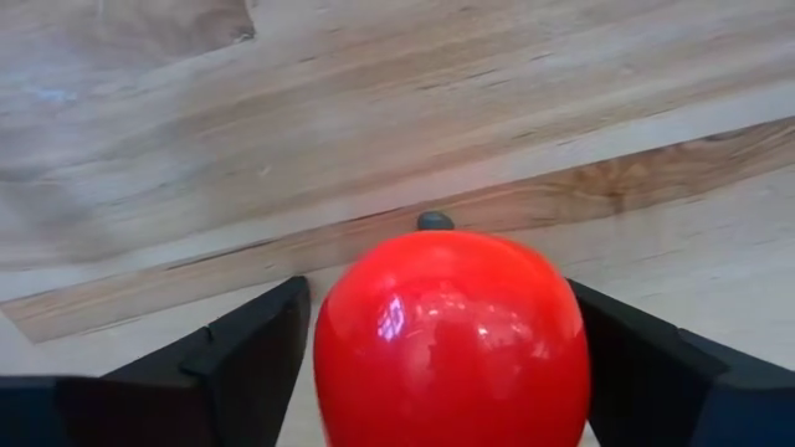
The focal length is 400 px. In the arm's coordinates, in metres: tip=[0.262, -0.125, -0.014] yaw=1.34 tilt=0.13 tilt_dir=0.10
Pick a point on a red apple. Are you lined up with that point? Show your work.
Red apple: at (450, 338)
Going straight down, the gripper lands at: (437, 297)
Error right in the image: about -0.003 m
Error up in the image: about 0.018 m, after correcting for the viewing angle (in raw pixels, the point is below the landing spot)
Image right, in the arm's axes = (cos(yaw), sin(yaw)) = (cos(1.34), sin(1.34)) = (0.229, 0.973)
Image up, in the arm's axes = (-sin(yaw), cos(yaw)) = (-0.973, 0.229)
Move = error right * image right + error up * image up = -0.003 * (0.229, 0.973) + 0.018 * (-0.973, 0.229) = (-0.018, 0.001) m
New position = tip + move = (0.262, -0.125) + (-0.018, 0.001) = (0.244, -0.124) m
Length of the move = sqrt((-0.018)^2 + 0.001^2) = 0.018 m
Lined up (within 0.02 m)? 0.018 < 0.02, so yes
